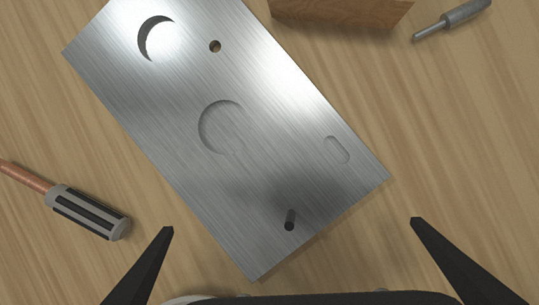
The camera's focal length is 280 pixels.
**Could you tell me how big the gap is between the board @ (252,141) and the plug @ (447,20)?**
~6 cm

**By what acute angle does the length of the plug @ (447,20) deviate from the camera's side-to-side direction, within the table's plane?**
~25°

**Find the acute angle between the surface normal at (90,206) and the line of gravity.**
~52°

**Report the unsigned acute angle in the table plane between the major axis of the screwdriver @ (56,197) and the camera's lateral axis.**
~26°

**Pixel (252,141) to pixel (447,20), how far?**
~13 cm

